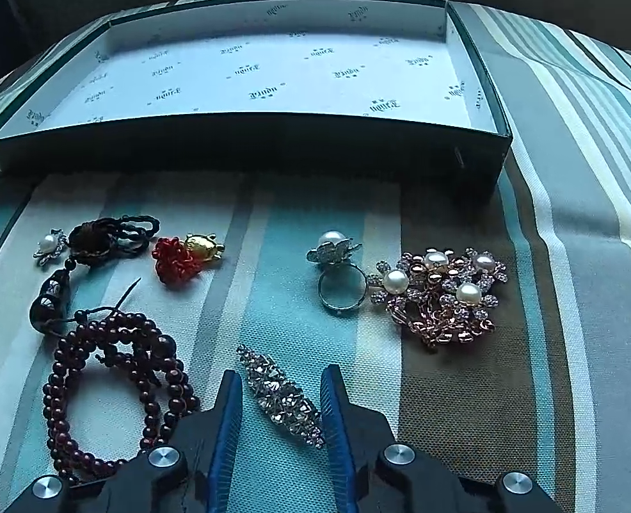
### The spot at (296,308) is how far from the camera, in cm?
~14.5 cm.

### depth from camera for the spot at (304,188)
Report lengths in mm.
~183 mm.

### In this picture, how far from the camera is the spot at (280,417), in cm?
~11.6 cm.

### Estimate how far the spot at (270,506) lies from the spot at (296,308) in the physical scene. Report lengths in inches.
~2.8 in.

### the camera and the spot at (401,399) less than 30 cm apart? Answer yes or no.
Yes.

